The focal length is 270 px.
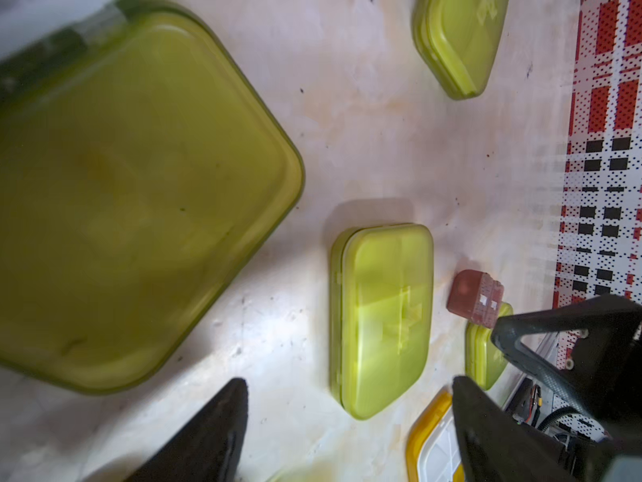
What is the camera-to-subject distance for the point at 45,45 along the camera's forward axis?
0.070 meters

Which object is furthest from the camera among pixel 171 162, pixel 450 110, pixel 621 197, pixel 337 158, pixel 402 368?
pixel 621 197

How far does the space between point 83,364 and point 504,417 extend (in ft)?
0.403

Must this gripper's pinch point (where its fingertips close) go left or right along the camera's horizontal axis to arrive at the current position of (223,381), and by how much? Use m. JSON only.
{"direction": "left", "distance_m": 0.050}

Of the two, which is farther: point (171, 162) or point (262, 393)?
point (262, 393)

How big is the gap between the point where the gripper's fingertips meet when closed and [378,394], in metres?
0.065

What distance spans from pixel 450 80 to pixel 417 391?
21.6 centimetres

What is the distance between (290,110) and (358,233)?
6.1 cm

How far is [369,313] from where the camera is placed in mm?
136

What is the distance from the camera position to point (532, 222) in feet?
1.106

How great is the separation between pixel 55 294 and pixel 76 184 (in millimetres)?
29

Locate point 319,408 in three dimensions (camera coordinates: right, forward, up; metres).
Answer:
(0.000, 0.151, -0.087)

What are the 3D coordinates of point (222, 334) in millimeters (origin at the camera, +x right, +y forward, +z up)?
(-39, 115, -36)

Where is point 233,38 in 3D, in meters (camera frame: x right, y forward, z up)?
(-0.032, 0.102, 0.070)

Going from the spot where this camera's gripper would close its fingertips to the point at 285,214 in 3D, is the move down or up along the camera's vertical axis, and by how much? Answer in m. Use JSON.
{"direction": "up", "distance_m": 0.060}

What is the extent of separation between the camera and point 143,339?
0.320 ft

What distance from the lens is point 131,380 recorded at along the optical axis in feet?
0.294

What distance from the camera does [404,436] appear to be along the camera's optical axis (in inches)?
8.23

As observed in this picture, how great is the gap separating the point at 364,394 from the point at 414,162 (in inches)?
5.28

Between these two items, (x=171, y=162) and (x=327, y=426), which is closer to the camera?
(x=171, y=162)

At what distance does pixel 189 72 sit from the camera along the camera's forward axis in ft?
0.304

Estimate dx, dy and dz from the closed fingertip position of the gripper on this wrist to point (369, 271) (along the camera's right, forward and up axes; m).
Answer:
(0.015, 0.038, 0.035)

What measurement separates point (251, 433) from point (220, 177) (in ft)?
0.353

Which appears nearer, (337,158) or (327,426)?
(337,158)

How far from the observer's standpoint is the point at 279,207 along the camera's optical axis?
115 mm

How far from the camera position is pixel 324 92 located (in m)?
0.127

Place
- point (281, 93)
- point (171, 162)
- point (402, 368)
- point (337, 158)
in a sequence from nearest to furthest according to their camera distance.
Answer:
point (171, 162) → point (281, 93) → point (337, 158) → point (402, 368)
